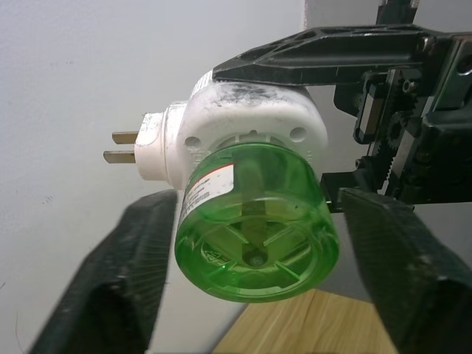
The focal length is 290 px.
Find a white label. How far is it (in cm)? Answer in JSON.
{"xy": [217, 184], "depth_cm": 8.5}
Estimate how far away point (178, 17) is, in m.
0.301
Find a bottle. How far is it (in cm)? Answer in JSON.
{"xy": [256, 239], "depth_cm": 8.5}
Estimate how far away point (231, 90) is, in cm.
9.9
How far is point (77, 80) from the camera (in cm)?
21.6
